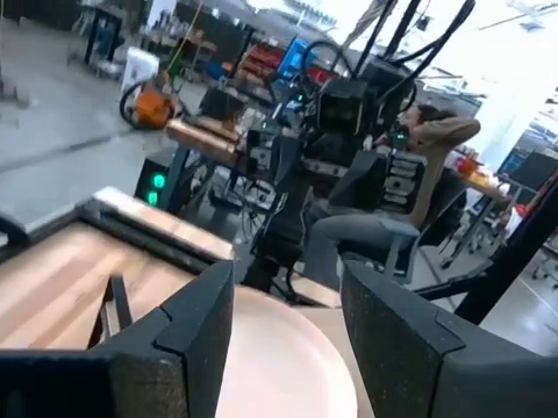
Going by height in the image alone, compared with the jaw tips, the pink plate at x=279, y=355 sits lower.
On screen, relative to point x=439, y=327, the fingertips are higher.
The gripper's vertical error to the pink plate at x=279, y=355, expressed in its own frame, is 19.4 centimetres down.
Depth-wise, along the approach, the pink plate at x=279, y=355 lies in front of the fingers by 19.1 centimetres.
